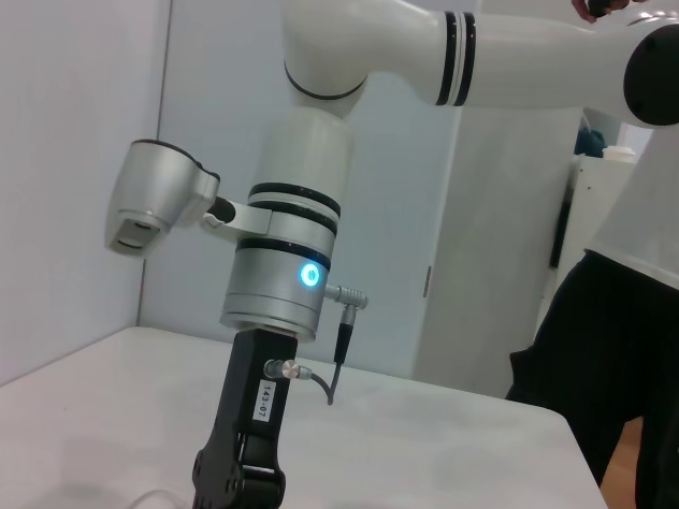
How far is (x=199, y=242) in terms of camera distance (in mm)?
863

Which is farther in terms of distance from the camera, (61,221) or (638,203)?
(638,203)

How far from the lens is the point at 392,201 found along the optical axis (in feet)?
2.73

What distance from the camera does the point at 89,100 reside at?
0.68 meters

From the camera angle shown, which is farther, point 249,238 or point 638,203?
point 638,203

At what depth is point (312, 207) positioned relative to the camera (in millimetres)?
408

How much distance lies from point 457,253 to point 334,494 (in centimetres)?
128.4

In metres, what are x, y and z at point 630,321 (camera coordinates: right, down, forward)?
(0.418, 0.097, 0.954)

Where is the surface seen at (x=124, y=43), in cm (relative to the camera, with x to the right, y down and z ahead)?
(-23.5, -23.1, 72.0)

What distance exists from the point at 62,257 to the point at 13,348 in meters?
0.11

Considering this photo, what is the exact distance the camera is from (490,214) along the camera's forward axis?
1.75m

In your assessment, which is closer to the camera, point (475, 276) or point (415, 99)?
point (415, 99)

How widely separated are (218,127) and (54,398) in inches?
14.86

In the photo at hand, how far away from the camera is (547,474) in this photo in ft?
2.13

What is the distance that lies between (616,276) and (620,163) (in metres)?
0.89

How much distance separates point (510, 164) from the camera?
1.74 m

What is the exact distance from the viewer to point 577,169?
5.911 ft

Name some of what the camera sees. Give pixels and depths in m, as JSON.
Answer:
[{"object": "person", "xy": [625, 319], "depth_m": 0.957}]
